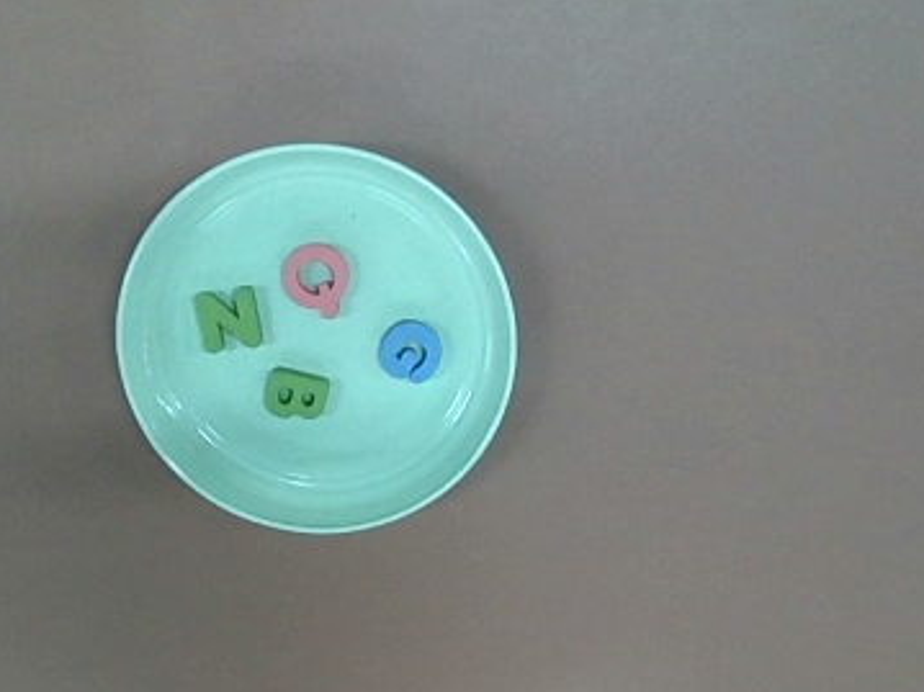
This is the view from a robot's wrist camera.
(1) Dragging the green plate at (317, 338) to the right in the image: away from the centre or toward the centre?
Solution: Toward the centre
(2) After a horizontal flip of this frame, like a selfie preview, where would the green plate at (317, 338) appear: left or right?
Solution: Right
